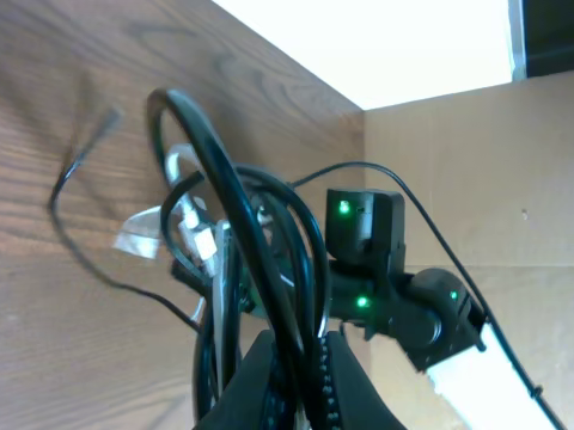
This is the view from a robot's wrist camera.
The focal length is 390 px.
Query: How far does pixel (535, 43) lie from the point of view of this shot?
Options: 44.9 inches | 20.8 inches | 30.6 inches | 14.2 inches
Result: 30.6 inches
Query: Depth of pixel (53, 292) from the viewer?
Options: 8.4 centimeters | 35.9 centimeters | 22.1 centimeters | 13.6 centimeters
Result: 35.9 centimeters
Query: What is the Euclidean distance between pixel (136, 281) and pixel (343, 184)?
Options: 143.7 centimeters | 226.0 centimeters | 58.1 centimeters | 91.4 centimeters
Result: 58.1 centimeters
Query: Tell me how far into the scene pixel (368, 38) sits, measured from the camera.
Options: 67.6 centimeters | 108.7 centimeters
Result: 67.6 centimeters
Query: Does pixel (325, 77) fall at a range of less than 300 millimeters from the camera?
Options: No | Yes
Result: No
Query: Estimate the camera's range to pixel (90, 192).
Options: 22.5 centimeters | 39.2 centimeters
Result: 39.2 centimeters
